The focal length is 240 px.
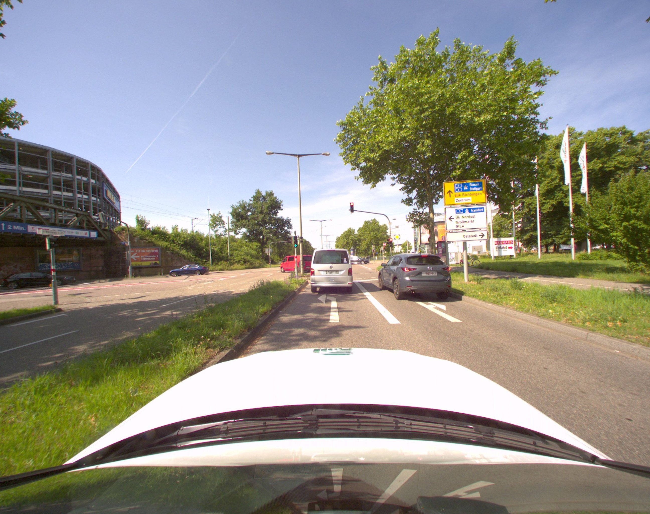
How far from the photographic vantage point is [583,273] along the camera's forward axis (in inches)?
500

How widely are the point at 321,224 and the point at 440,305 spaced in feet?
164

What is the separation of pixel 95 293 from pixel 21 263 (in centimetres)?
2375

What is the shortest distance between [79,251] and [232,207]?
126 feet

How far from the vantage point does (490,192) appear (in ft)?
46.5

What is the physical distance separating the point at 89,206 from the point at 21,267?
44780 millimetres

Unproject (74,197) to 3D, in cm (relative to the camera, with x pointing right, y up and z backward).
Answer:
(-6217, 1385, -5926)

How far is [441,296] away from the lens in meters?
8.72

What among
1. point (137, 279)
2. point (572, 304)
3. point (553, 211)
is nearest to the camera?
point (572, 304)

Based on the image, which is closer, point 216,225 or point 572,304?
point 572,304

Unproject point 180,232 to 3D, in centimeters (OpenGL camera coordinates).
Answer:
(-2857, 441, -4651)

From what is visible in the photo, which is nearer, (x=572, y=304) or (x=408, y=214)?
(x=572, y=304)

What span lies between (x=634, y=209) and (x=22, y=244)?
53797mm

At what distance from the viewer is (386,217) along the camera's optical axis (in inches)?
863

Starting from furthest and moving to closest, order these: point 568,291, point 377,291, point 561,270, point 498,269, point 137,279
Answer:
1. point 137,279
2. point 498,269
3. point 561,270
4. point 377,291
5. point 568,291

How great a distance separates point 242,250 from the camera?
58.0m

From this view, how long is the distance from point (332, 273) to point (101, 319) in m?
7.67

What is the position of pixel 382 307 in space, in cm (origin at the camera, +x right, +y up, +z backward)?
(156, -152, -717)

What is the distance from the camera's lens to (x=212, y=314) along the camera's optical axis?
5.78 meters

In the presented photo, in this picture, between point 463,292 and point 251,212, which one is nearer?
point 463,292

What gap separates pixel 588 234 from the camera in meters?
12.8

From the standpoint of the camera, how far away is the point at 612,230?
12.0m

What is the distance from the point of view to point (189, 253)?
38.8 meters
